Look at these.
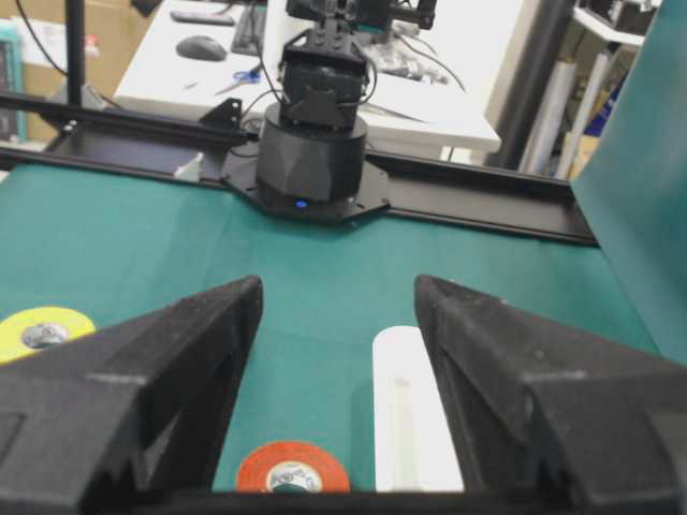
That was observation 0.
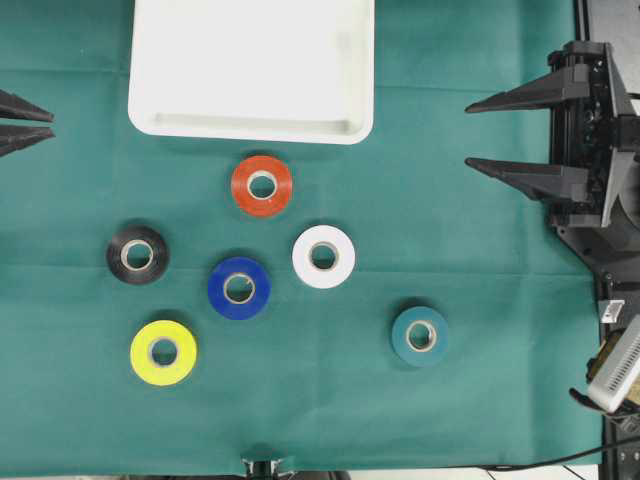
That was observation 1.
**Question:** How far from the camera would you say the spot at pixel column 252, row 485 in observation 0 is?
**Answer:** The camera is 11.5 centimetres from the spot at pixel column 252, row 485 in observation 0.

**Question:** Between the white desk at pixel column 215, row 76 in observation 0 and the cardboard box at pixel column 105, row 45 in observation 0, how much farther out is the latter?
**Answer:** Estimated 55.2 centimetres.

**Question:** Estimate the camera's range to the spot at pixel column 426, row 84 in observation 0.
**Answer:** It's 183.7 centimetres away.

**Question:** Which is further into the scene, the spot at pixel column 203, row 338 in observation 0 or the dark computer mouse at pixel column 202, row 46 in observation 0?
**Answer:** The dark computer mouse at pixel column 202, row 46 in observation 0 lies farther out.

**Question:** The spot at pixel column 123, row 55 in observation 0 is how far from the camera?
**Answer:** 201.8 centimetres or so.

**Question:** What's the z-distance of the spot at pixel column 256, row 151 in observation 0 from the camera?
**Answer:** It's roughly 90.9 centimetres from the lens.

